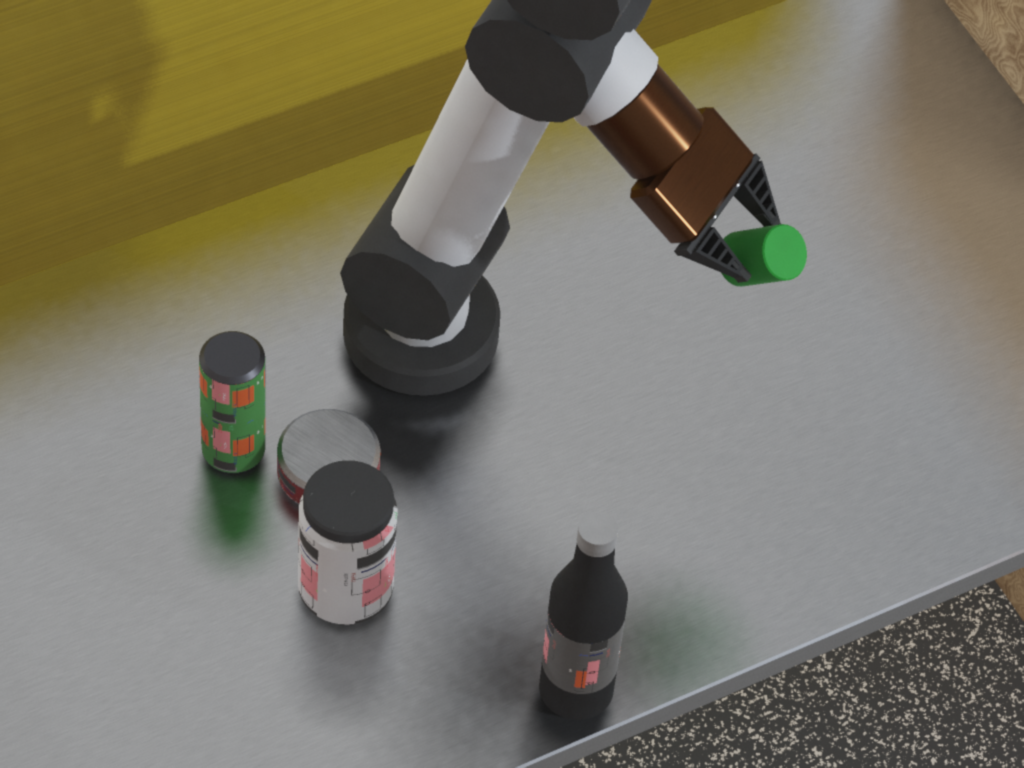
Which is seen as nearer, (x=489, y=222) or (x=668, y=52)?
(x=489, y=222)

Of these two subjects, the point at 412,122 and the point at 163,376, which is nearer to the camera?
the point at 163,376

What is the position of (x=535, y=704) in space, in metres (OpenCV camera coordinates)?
(0.019, 0.255, 2.817)

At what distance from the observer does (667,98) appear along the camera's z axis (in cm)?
264.2

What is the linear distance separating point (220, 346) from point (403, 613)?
26.1 centimetres

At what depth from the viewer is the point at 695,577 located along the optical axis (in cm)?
289.6

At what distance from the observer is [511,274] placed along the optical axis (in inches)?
120.79

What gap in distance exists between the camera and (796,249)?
8.890ft

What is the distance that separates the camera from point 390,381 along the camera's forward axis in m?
2.975

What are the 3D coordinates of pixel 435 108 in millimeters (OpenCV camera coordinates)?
(-74, -265, 3406)

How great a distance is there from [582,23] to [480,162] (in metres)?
0.237

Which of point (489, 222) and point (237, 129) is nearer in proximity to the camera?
point (489, 222)

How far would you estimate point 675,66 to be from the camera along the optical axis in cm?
321.8

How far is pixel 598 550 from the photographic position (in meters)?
2.639

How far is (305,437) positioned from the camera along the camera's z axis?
2.913m

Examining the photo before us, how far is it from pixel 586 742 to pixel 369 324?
1.376 ft

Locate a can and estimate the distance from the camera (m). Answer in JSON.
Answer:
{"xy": [322, 446], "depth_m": 2.909}

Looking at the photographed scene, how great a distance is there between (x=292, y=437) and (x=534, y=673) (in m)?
0.284
